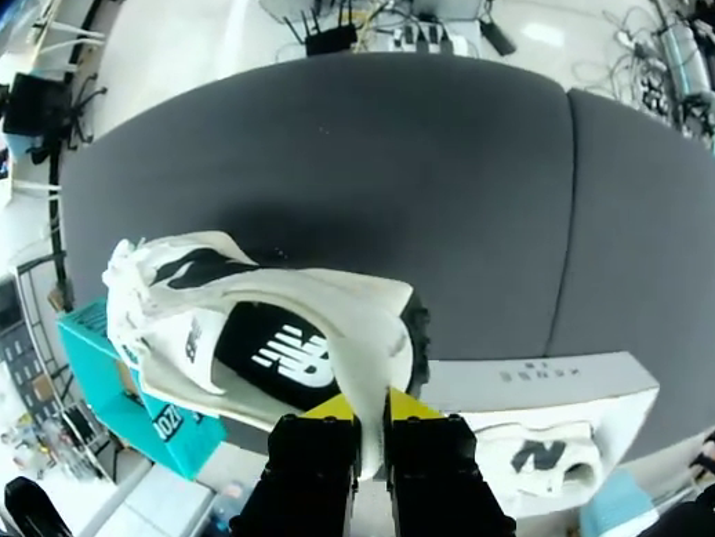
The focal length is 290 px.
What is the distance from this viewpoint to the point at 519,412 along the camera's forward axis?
10.14 inches

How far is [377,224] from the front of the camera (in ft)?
1.14

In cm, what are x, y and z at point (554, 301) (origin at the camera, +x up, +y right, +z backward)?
(-4.2, 25.7, -31.8)

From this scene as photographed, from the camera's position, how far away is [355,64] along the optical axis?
0.30 meters

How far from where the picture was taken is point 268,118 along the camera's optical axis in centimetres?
34.2

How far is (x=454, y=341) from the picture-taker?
36.0cm

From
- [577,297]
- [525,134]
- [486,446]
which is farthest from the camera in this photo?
[486,446]

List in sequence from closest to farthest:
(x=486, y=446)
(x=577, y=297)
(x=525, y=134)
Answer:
(x=525, y=134) → (x=577, y=297) → (x=486, y=446)

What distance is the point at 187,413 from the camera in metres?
0.41

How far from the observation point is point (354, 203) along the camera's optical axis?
346 millimetres

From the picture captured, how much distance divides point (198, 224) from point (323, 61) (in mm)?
299

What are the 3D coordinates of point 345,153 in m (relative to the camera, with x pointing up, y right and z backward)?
(0.138, -0.015, -0.333)

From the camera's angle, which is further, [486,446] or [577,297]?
[486,446]

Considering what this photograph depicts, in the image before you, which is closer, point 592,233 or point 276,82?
point 592,233

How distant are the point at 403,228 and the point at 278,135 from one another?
20.3 cm

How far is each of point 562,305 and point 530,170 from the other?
182mm

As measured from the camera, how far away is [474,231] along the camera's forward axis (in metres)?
0.32

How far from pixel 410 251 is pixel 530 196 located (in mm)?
164

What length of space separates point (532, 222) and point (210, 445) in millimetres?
680

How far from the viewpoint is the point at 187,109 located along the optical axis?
14.30 inches

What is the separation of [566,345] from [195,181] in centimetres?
60.1

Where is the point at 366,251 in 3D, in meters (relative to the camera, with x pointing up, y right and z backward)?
(0.020, 0.011, -0.357)
